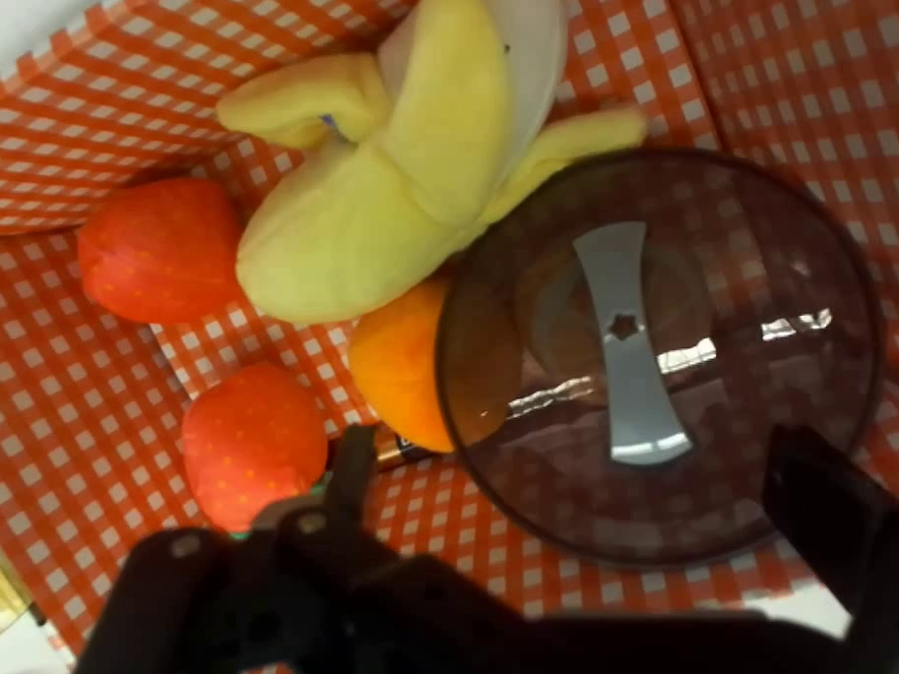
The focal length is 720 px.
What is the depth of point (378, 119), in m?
0.19
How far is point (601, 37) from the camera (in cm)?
21.4
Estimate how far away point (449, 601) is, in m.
0.09
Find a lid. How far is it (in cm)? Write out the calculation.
Position in the image: (659, 306)
Edges: (506, 513), (807, 194)
Apparent size = √((807 − 506)² + (513 − 194)²) = 439 px
Physical size ≈ 11.2 cm
Distance = focal length × physical size / apparent size = 720 × 11.2 / 439 = 18.4 cm
